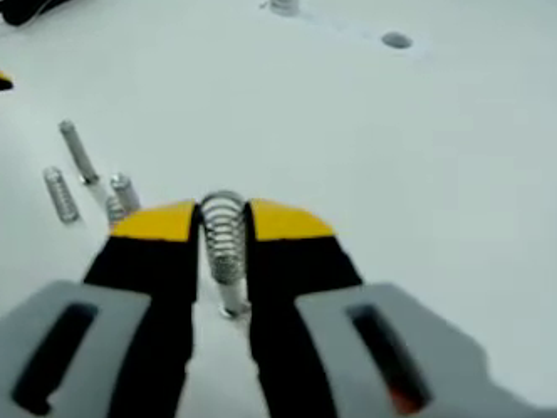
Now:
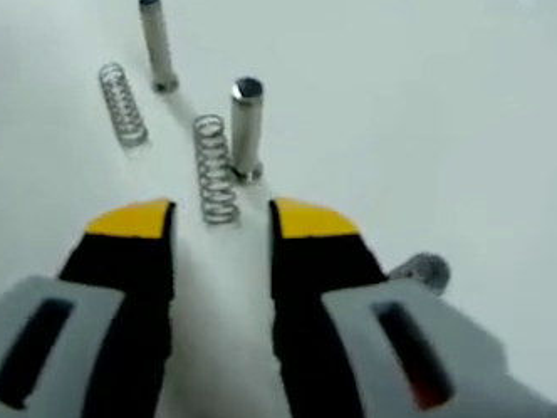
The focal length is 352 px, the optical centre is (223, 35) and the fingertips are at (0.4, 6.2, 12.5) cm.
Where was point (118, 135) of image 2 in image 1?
[60, 216]
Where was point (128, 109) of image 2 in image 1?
[65, 198]
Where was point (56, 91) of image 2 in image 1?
[17, 188]
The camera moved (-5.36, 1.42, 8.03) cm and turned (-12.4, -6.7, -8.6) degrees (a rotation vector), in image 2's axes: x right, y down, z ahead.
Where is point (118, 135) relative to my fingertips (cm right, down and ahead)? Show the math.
In image 1: (60, 216)
Lens distortion: too large to triangulate
Depth by eye: about 17.2 cm
Right of the camera: about -5.5 cm
Down from the camera: about 5.2 cm
From the fingertips = (right, down, depth) - fingertips = (-5.5, 5.2, 17.2) - (0.4, 6.2, 12.5) = (-5.9, -1.0, 4.7) cm
Would closing now pinch that exact spot? no
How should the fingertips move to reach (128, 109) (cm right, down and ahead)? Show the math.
In image 1: (65, 198)
Lens distortion: too large to triangulate
Depth by eye: about 18.4 cm
Right of the camera: about -5.2 cm
Down from the camera: about 4.1 cm
From the fingertips = (right, down, depth) - fingertips = (-5.2, 4.1, 18.4) - (0.4, 6.2, 12.5) = (-5.6, -2.1, 5.9) cm
Would closing now pinch that exact spot? no
